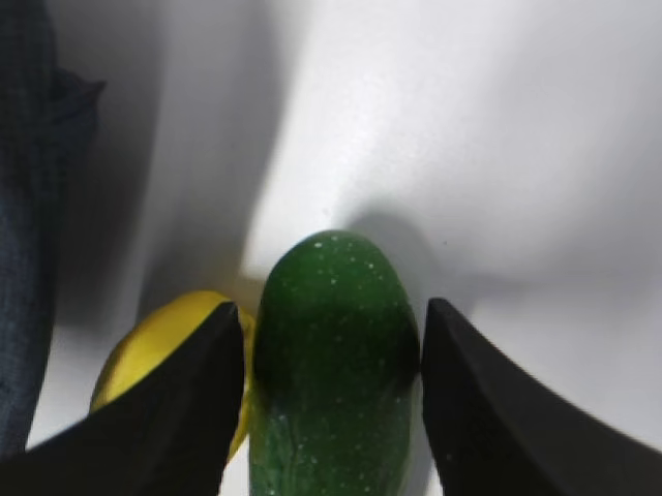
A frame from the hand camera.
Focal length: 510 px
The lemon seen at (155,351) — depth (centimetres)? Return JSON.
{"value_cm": 13.6}
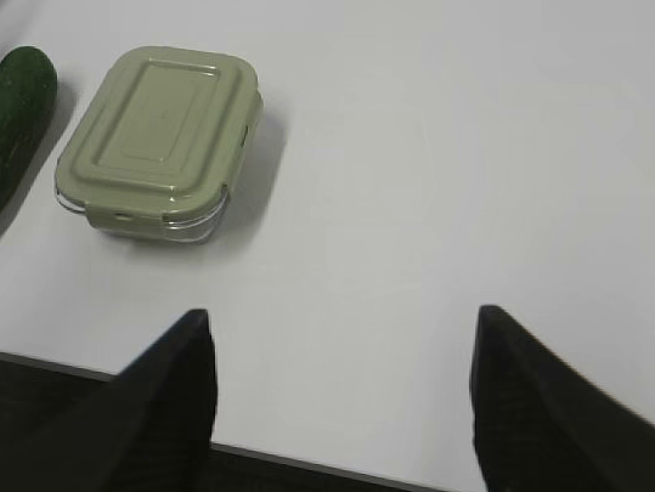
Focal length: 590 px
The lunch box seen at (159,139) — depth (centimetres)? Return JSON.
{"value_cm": 37.2}
